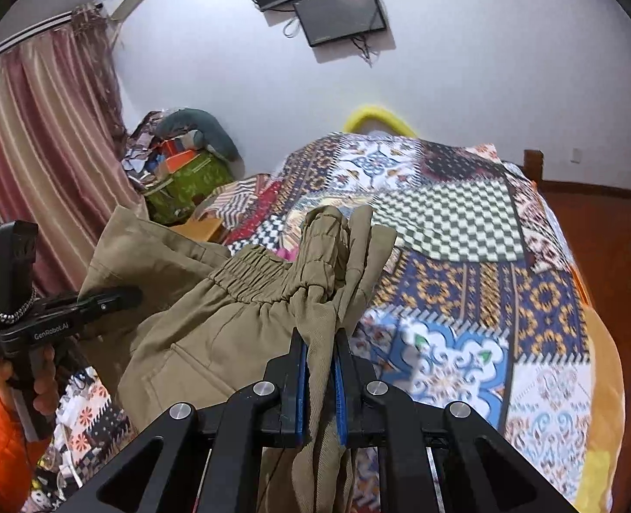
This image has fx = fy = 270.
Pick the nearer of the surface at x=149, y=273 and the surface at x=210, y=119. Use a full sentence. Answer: Weighing the surface at x=149, y=273 against the surface at x=210, y=119 for camera distance, the nearer is the surface at x=149, y=273.
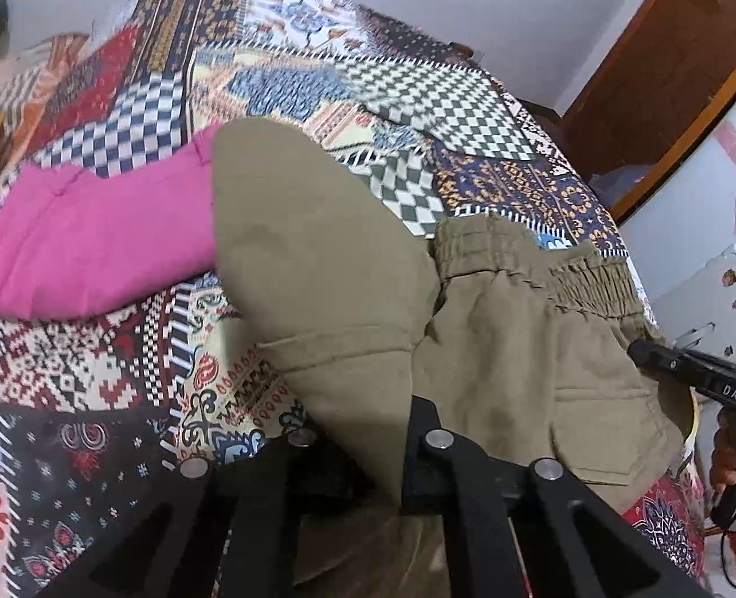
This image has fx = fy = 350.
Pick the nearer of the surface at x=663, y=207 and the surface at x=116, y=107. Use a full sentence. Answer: Weighing the surface at x=663, y=207 against the surface at x=116, y=107 for camera distance, the nearer is the surface at x=116, y=107.
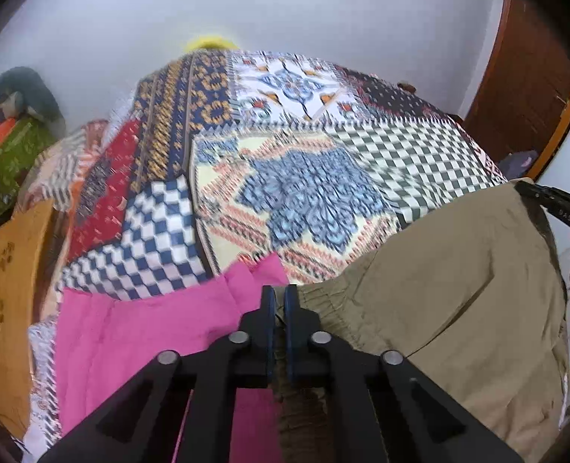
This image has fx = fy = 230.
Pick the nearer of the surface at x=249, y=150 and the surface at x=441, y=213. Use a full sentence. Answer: Weighing the surface at x=249, y=150 against the surface at x=441, y=213 for camera distance, the nearer is the surface at x=441, y=213.
